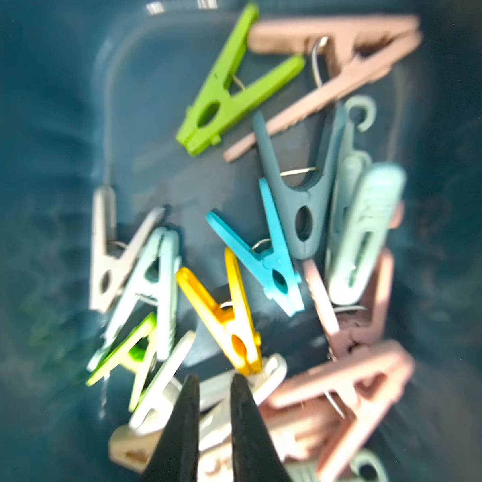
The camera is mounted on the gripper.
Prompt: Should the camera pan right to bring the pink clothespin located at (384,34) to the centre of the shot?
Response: yes

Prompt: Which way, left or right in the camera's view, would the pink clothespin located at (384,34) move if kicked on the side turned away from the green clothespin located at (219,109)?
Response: left

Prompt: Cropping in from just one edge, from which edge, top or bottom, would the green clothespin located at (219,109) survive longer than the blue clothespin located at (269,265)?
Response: bottom

